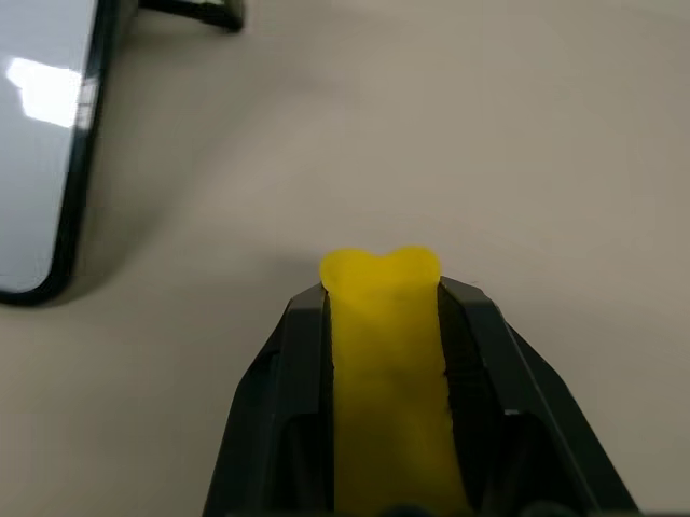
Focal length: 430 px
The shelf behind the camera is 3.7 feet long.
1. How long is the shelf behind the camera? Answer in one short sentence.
The shelf is 3.7 feet long.
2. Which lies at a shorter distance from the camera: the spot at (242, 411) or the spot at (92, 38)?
The spot at (242, 411) is in front.
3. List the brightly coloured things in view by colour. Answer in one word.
Yellow
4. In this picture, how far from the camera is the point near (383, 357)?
8.3 cm from the camera.
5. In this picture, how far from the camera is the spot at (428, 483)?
That's 7.2 cm.
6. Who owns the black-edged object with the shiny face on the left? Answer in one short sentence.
I can't tell from the photo who owns it.
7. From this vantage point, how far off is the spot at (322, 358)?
Estimated at 6.6 cm.
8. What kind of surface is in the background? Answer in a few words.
A plain, pale surface
